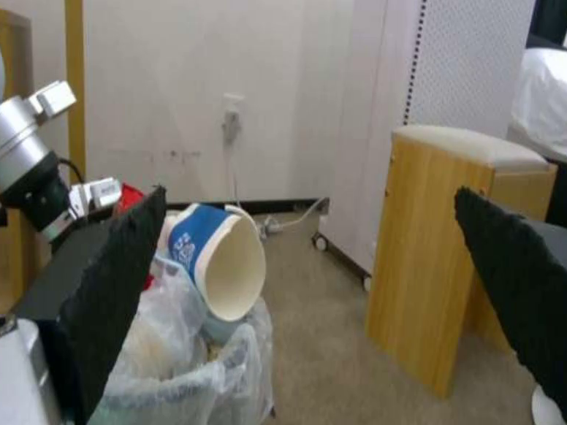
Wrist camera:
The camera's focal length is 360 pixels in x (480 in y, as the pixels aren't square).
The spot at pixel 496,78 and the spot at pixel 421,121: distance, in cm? 34.1 cm.
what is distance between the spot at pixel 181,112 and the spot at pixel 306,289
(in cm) 67.2 cm.
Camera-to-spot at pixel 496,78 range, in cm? 114.8 cm.
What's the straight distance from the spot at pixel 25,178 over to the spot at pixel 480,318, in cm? 109.0 cm.
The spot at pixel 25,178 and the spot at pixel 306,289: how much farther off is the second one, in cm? 75.6 cm.
